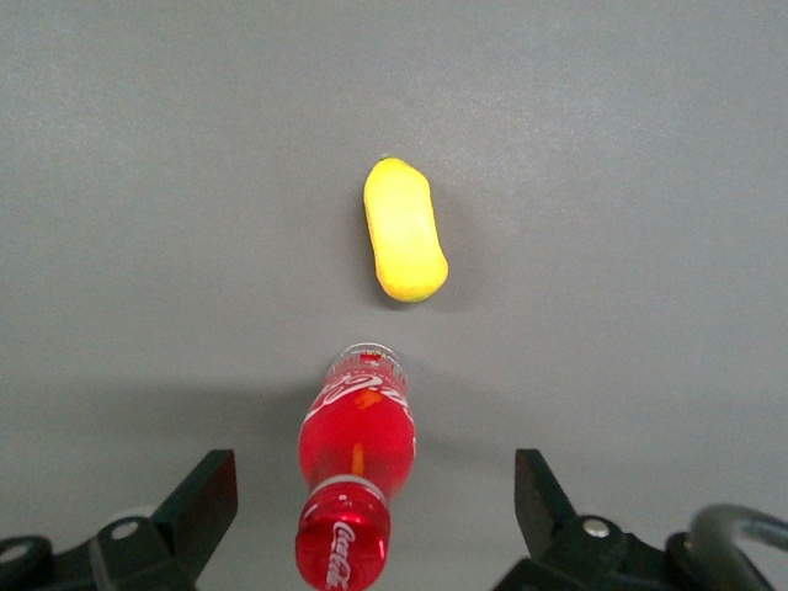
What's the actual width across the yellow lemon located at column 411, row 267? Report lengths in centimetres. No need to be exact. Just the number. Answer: 4
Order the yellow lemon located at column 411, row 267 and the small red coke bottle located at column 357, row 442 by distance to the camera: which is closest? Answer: small red coke bottle
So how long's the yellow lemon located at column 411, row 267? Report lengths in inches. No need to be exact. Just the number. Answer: 3
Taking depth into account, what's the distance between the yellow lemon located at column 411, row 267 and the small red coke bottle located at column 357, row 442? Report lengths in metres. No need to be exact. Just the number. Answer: 0.11
